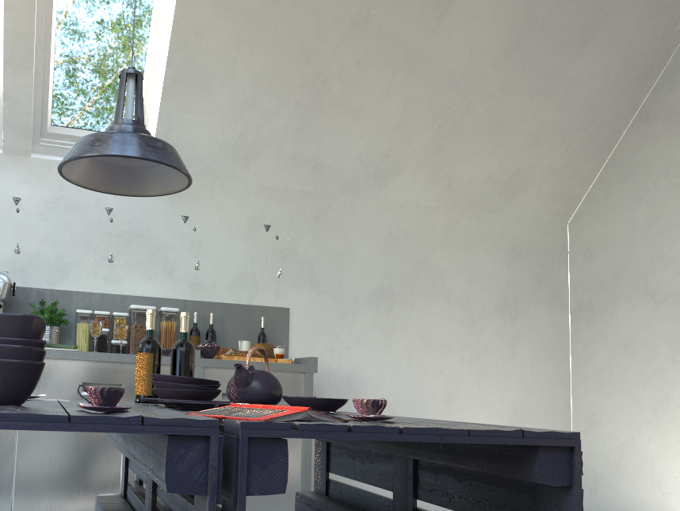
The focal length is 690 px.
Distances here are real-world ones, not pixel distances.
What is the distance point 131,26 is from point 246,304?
196cm

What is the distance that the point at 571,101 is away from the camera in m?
5.39

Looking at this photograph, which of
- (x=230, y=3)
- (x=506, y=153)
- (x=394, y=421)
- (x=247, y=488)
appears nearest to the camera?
(x=247, y=488)

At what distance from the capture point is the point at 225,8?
428 centimetres

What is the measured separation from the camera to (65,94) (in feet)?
14.6

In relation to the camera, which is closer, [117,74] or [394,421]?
[394,421]

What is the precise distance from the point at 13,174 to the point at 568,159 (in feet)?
13.4

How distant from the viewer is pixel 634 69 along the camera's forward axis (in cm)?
537

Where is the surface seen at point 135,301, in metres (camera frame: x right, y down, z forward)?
(-1.38, 0.30, 4.55)

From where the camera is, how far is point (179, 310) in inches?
179

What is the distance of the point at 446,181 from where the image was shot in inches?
217

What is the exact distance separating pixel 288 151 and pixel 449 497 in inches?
133

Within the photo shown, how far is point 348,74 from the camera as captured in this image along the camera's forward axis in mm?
4769

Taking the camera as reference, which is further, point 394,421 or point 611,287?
point 611,287

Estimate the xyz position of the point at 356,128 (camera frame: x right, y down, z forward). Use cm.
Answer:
(11, -88, 502)

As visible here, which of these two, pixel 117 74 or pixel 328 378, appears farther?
pixel 328 378

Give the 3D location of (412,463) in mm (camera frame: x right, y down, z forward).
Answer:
(219, 645, 2163)

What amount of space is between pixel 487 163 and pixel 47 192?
322 centimetres

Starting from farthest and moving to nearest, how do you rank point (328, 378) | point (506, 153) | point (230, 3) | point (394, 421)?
1. point (506, 153)
2. point (328, 378)
3. point (230, 3)
4. point (394, 421)

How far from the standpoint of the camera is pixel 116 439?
6.65 feet

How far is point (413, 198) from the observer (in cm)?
553

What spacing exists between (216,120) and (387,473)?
9.95ft

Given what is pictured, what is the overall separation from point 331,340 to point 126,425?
3.92 meters
